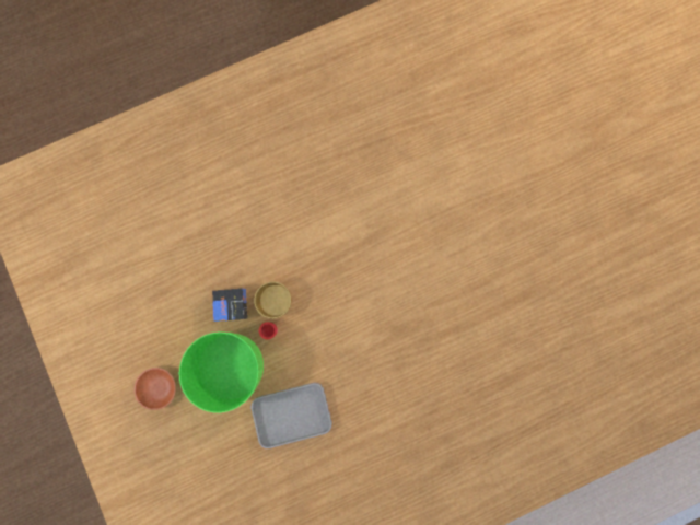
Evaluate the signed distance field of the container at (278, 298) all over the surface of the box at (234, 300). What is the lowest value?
Around 2.4 cm.
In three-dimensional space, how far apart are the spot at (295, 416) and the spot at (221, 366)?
Around 18.8 cm.
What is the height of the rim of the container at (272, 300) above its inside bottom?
Around 3.8 cm.
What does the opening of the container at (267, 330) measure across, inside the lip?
Around 2.8 cm.
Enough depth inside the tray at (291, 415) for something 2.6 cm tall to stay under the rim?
No.
